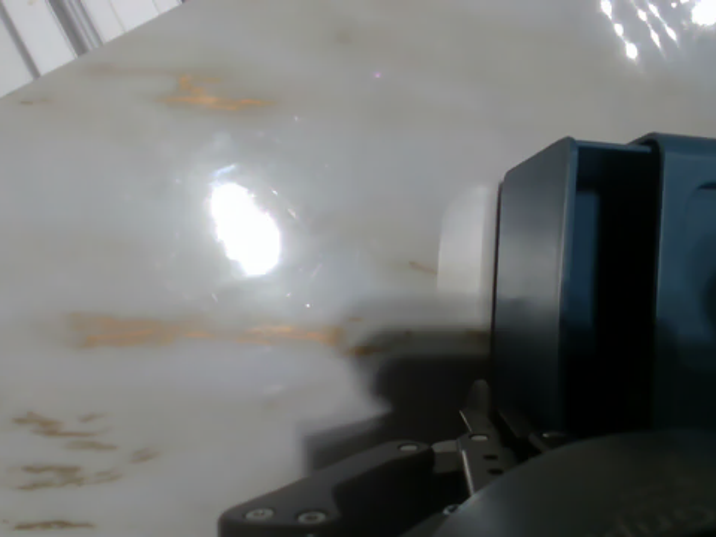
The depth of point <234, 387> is 10.5 inches.
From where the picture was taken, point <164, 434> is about 10.3 inches away.
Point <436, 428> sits 10.7 inches from the camera.
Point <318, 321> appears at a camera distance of 10.6 inches.
